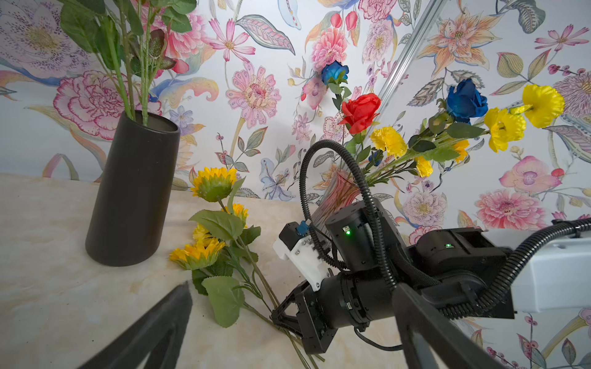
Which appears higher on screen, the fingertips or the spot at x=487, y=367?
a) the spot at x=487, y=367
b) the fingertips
b
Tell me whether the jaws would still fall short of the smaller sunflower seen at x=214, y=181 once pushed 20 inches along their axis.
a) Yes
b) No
b
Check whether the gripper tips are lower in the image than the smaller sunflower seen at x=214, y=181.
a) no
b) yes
b
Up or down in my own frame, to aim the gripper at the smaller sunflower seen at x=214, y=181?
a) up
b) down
b
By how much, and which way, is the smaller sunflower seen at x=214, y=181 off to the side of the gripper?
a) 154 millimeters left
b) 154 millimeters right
a
